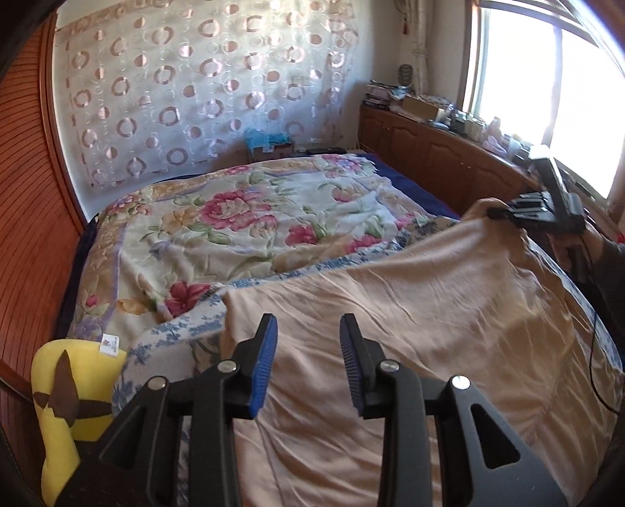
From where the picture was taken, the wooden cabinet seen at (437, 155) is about 1347 mm away.
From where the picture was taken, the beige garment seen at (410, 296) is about 226 mm away.
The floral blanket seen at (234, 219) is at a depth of 789 mm.
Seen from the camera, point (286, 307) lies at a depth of 201 mm.
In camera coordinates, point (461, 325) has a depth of 199 mm.
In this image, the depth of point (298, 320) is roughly 190 mm.
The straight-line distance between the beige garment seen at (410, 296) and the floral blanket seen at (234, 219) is 691 mm.
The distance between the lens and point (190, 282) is 566 mm.
